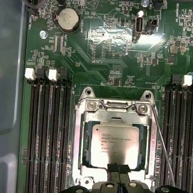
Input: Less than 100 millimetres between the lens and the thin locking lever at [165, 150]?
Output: No
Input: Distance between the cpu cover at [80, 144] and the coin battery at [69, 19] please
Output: 116 millimetres
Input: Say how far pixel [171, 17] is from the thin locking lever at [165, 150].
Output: 124 millimetres
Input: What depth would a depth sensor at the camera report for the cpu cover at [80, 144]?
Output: 171 millimetres
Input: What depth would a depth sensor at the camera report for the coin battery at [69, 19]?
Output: 171 millimetres
